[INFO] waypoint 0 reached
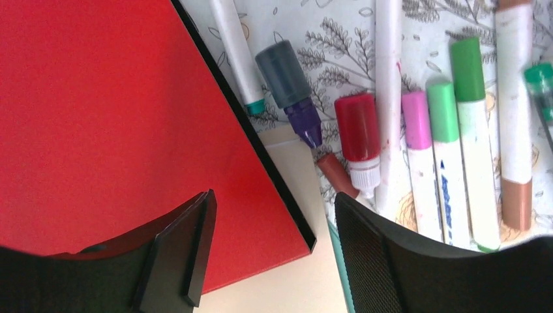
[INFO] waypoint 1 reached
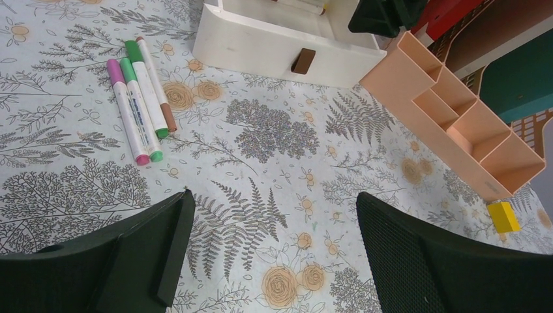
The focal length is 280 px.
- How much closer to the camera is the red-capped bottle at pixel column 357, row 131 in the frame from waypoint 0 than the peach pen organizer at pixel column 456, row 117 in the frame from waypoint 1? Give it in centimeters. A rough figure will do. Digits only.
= 31
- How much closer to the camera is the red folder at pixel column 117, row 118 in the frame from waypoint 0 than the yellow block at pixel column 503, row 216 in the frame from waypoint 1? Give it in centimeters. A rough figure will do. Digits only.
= 31
